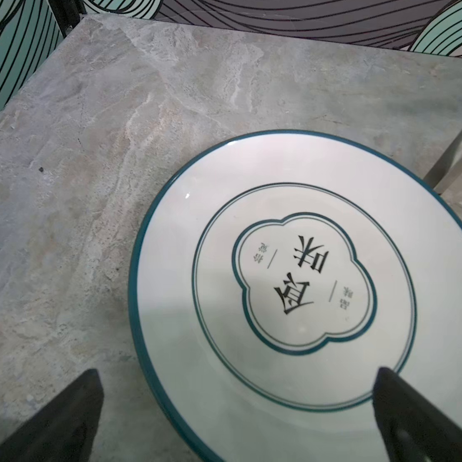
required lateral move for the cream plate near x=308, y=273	right
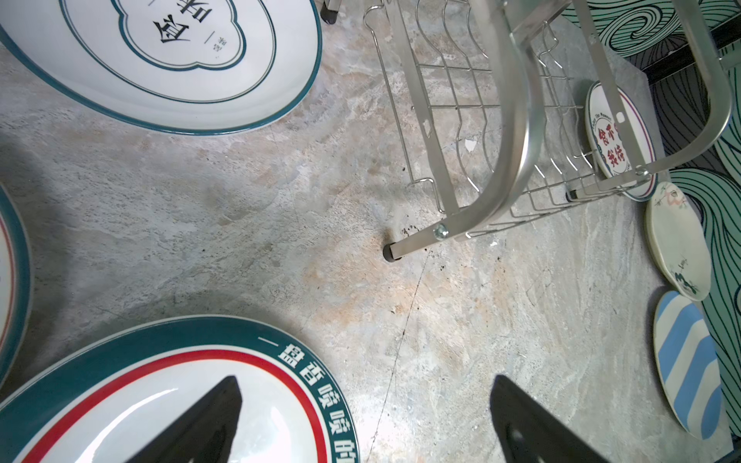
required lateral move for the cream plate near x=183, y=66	left
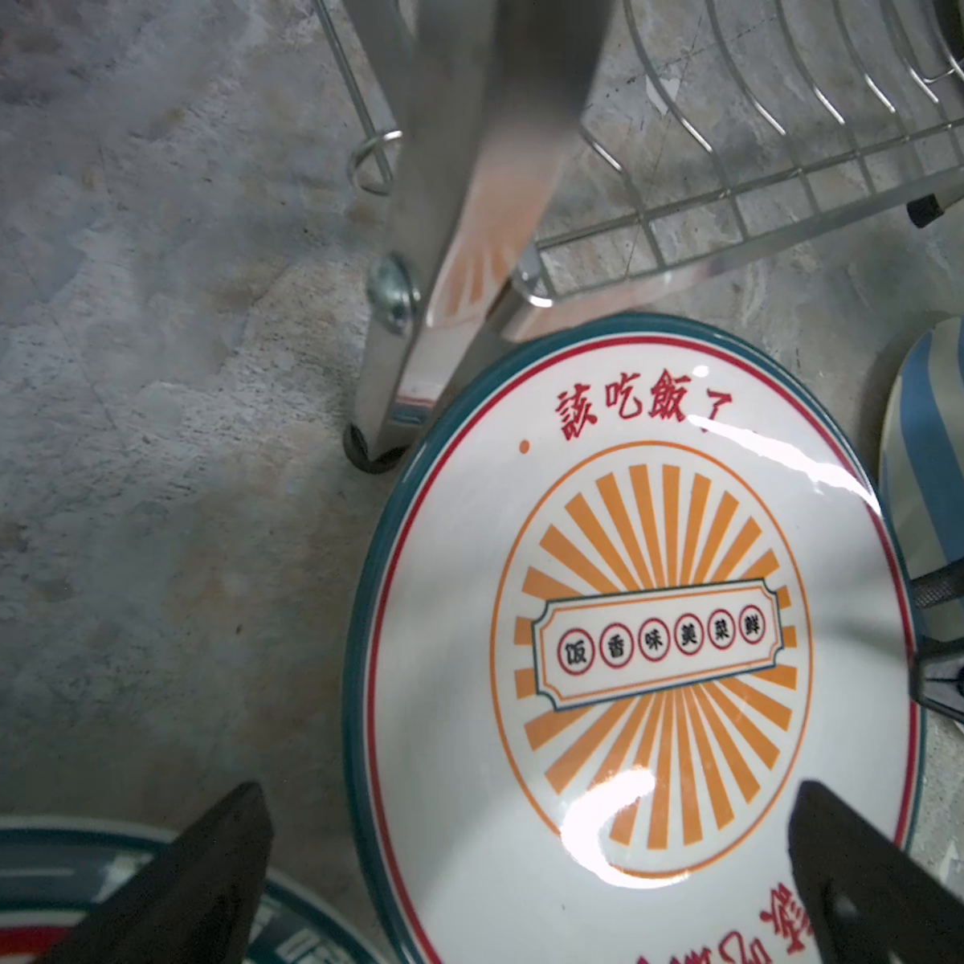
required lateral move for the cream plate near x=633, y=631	right
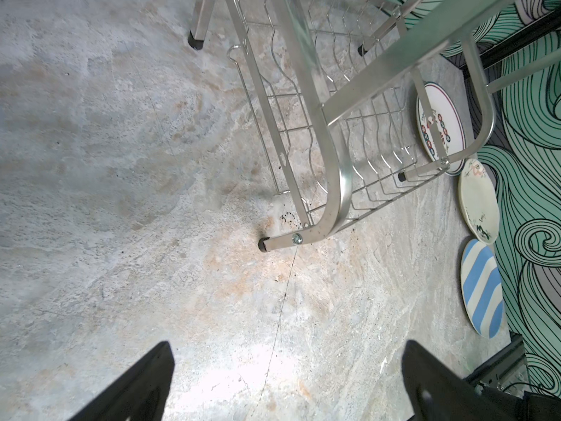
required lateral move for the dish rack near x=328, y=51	right
